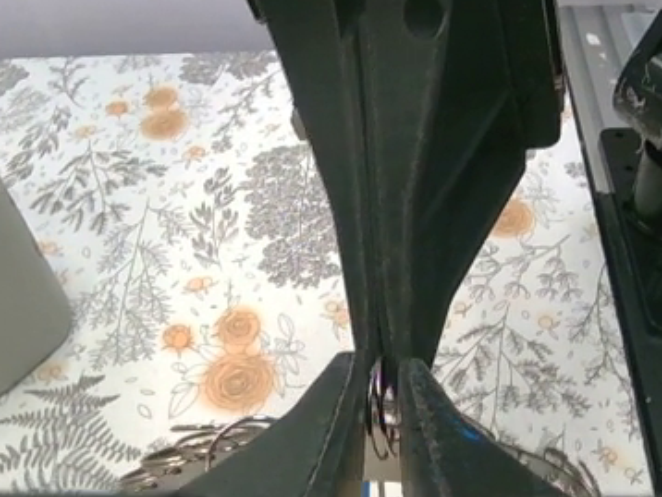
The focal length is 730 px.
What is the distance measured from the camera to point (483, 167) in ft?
0.611

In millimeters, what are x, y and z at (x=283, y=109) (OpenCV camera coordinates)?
(-39, -118, 633)

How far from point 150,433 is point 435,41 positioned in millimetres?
340

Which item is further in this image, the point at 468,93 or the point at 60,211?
the point at 60,211

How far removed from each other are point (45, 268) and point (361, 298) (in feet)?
1.176

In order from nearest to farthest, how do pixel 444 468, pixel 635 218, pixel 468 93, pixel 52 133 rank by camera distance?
pixel 444 468
pixel 468 93
pixel 635 218
pixel 52 133

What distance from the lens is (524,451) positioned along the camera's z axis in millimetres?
388

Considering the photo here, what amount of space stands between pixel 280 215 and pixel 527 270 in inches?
7.26

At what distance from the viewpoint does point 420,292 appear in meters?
0.157

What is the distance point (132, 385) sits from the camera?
17.70 inches

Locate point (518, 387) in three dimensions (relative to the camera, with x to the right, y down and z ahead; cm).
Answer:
(11.1, 8.2, 41.7)

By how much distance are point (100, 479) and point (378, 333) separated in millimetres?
308

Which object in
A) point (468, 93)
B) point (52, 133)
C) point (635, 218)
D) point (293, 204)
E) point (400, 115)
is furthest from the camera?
point (52, 133)

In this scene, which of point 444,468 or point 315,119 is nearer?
point 444,468

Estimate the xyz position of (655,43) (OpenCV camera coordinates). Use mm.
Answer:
(185, -116, 402)

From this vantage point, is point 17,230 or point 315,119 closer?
point 315,119

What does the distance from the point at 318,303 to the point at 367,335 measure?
0.325m

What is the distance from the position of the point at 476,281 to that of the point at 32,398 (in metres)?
0.288

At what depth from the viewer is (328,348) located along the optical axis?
45.2 cm

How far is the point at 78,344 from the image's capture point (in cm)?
47.7

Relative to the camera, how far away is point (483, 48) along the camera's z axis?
0.560ft

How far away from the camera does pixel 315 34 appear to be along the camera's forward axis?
6.06 inches

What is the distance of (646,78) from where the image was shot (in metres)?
0.407
